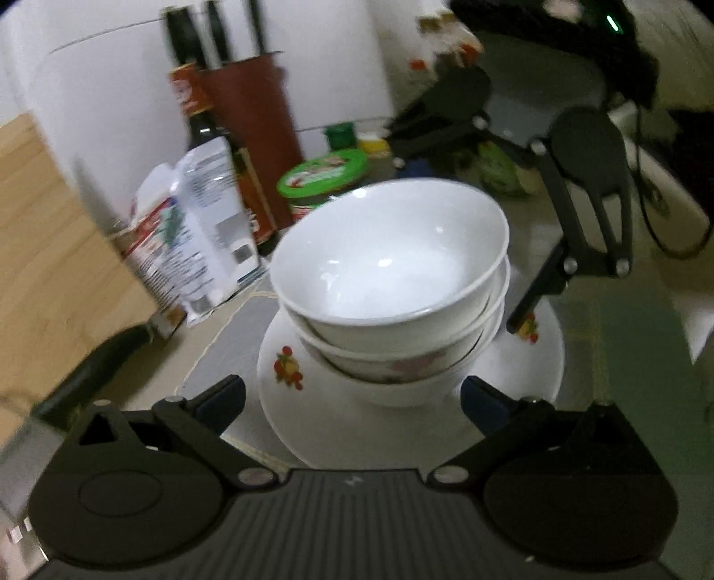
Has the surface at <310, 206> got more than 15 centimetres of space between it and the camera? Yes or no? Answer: yes
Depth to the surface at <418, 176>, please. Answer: 19.6 centimetres
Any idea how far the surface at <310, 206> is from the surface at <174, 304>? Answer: 17.3 centimetres
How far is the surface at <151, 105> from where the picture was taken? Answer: 31.2 centimetres
